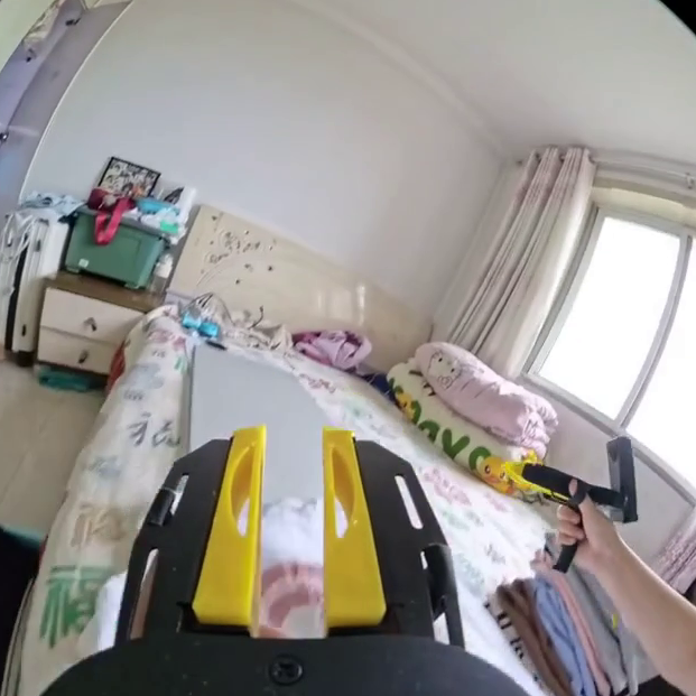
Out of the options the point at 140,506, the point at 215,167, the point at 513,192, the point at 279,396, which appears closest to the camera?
the point at 140,506

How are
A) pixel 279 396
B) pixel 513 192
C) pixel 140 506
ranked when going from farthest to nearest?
pixel 513 192 → pixel 279 396 → pixel 140 506

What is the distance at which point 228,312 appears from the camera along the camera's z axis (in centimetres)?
175.2

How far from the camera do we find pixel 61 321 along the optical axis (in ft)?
3.684

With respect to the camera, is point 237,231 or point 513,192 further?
point 513,192

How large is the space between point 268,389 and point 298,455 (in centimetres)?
41.8

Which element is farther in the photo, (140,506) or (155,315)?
(155,315)

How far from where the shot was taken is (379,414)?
1553mm

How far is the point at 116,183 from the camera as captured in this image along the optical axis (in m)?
1.534

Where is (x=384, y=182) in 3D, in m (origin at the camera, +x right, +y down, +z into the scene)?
(0.322, -1.321, 2.393)

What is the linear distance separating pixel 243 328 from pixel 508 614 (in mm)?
1617

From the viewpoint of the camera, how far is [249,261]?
6.691 ft

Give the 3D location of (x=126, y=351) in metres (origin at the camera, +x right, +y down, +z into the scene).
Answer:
(-0.972, -0.029, 1.185)

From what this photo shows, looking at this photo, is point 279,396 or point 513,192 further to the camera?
point 513,192

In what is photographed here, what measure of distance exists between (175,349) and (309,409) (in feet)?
1.839

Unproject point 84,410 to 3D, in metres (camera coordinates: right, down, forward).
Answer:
(-1.237, 0.235, 1.133)

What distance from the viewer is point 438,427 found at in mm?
1633

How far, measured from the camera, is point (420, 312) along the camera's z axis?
2884mm

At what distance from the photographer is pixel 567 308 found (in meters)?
2.247

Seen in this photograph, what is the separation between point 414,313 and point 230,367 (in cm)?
199.8

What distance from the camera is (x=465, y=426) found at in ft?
5.135

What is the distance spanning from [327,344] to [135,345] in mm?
1267

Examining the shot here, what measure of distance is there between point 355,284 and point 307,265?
42.0 centimetres
